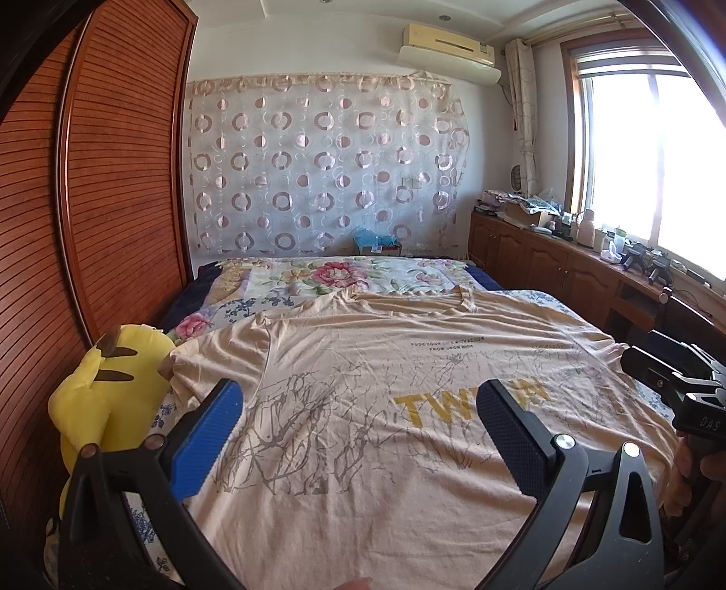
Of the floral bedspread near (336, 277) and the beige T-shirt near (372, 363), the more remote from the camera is the floral bedspread.
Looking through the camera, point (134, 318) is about two feet away.
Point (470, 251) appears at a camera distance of eight feet.
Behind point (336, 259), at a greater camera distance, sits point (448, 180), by two feet.
